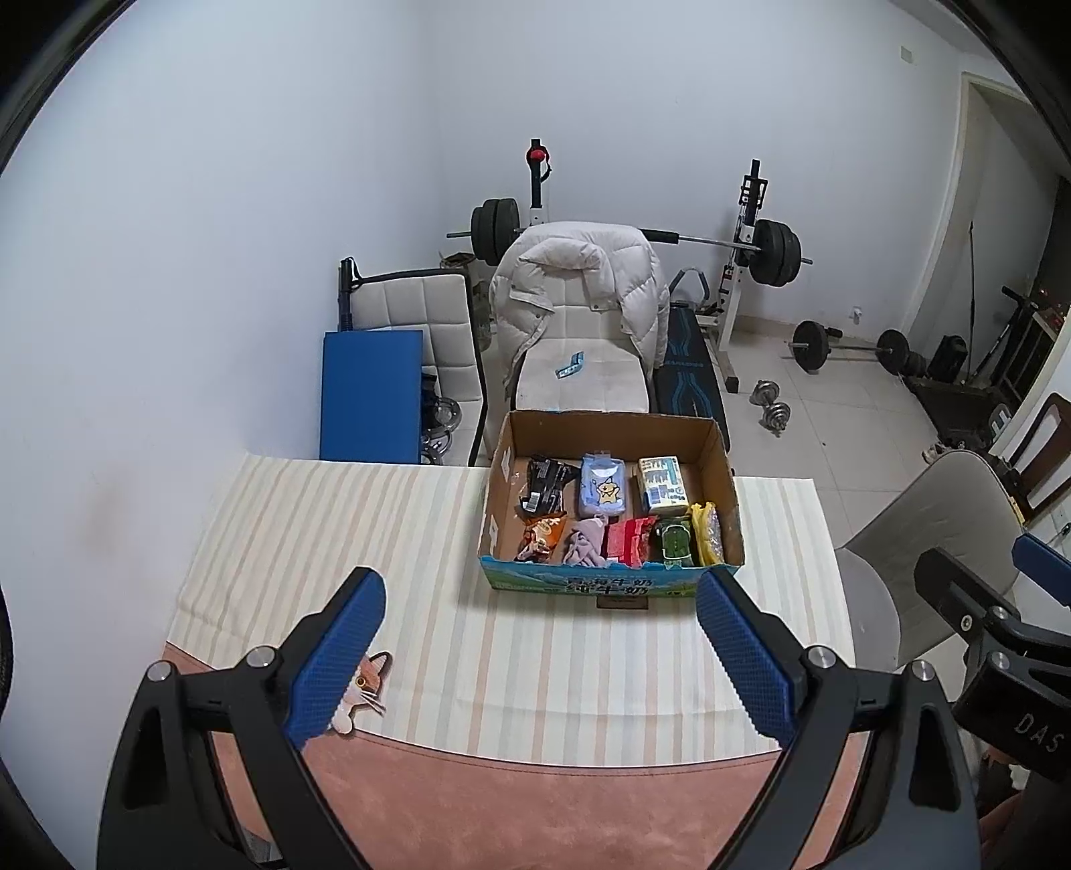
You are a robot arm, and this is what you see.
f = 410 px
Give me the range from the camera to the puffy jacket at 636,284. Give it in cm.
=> 143.8
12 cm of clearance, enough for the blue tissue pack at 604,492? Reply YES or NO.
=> YES
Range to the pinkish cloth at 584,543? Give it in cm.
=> 59.9
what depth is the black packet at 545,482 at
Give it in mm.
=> 681
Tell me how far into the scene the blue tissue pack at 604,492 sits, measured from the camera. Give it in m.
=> 0.652
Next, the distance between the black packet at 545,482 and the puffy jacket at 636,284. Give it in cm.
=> 107.5
